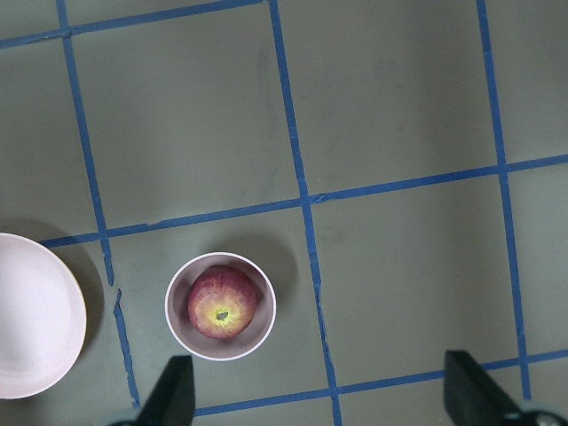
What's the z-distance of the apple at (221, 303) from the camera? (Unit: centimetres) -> 43.5
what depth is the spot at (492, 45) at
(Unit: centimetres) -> 47.5
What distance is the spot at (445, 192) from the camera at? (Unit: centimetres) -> 48.7
